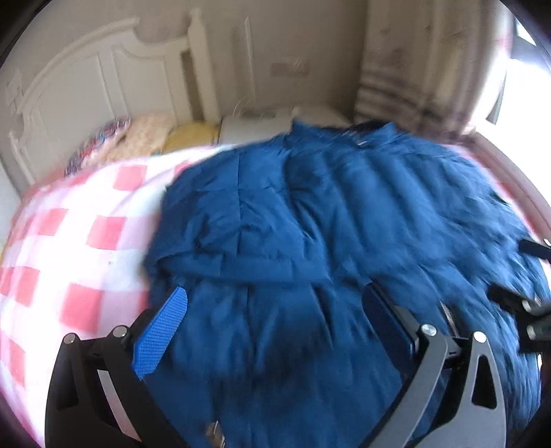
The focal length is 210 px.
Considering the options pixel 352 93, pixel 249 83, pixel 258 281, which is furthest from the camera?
pixel 352 93

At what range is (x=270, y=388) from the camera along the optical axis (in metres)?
0.107

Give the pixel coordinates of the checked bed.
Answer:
(85, 234)

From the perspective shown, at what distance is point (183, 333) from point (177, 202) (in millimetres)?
125

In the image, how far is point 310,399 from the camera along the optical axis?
9.8 centimetres

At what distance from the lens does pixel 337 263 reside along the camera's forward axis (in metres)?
0.152

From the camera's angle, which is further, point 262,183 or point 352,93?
point 352,93

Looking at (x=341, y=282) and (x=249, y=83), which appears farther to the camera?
(x=249, y=83)

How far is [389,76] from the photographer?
551mm

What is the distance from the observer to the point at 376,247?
0.155 m

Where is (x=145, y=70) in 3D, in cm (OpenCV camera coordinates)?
(-55.9, -67.6, 60.6)

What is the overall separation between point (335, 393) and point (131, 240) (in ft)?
0.872

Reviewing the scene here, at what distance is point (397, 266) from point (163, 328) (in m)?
0.161

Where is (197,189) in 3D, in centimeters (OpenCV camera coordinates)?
(-7.6, -3.7, 20.1)

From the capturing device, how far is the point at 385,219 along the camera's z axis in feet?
0.552

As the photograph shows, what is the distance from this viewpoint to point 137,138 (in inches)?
24.89

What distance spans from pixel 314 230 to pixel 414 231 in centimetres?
9.3

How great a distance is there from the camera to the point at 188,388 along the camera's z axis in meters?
0.107
